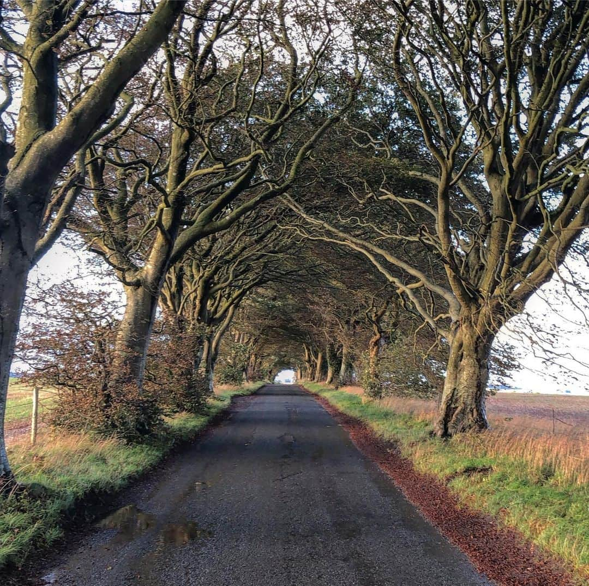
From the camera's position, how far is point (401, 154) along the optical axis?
1488 cm

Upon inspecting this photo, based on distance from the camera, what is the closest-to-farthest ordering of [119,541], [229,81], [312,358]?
[119,541], [229,81], [312,358]

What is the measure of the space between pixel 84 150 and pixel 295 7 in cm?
647

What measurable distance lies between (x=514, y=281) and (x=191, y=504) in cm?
858

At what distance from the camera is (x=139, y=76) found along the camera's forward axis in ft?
37.9

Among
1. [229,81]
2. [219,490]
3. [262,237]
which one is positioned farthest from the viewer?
[262,237]

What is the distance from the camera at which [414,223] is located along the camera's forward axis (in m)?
14.6

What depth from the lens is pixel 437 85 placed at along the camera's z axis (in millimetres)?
10680

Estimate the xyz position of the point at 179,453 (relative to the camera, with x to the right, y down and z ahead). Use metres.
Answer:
(-2.57, 3.60, 11.14)

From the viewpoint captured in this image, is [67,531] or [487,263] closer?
[67,531]

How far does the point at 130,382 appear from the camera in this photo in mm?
11094

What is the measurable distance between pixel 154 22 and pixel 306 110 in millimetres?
8479

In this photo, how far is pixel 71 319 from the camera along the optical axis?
33.0 ft

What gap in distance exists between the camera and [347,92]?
1361 centimetres

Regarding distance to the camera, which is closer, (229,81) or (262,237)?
(229,81)

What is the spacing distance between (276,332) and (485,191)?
4497 cm

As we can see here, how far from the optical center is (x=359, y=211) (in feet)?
54.5

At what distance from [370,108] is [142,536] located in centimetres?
1223

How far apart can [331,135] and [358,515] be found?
11532 mm

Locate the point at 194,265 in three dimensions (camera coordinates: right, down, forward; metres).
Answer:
(-4.51, -1.22, 22.39)

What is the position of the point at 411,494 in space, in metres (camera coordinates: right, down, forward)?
(1.90, 3.26, 8.06)

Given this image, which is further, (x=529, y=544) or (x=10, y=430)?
(x=10, y=430)

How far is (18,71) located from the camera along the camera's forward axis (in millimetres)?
8234
